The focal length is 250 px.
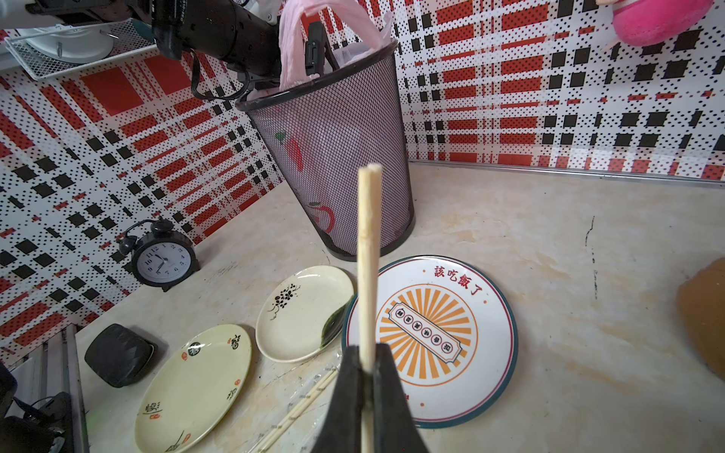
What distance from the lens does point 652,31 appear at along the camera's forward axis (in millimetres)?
275

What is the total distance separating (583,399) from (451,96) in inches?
20.76

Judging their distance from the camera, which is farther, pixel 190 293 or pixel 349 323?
pixel 190 293

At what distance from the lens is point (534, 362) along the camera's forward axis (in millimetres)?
269

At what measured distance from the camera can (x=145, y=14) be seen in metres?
0.218

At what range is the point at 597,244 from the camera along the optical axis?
35.1 cm

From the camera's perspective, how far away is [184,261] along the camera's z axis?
1.790 feet

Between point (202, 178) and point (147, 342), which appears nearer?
point (147, 342)

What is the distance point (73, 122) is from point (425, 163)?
0.745m

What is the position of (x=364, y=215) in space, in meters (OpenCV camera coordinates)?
(0.000, -0.002, 0.078)

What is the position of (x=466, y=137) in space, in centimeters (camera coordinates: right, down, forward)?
(23.9, -18.7, 59.8)

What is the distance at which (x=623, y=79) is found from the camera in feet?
1.287

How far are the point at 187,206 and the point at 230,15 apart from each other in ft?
1.824

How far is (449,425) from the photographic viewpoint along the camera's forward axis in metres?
0.232

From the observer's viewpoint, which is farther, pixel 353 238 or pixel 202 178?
pixel 202 178

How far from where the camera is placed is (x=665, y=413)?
0.710ft

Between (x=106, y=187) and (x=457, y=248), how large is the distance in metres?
0.735

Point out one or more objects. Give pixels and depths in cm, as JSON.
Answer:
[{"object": "sunburst plate", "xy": [490, 353], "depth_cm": 27.4}]
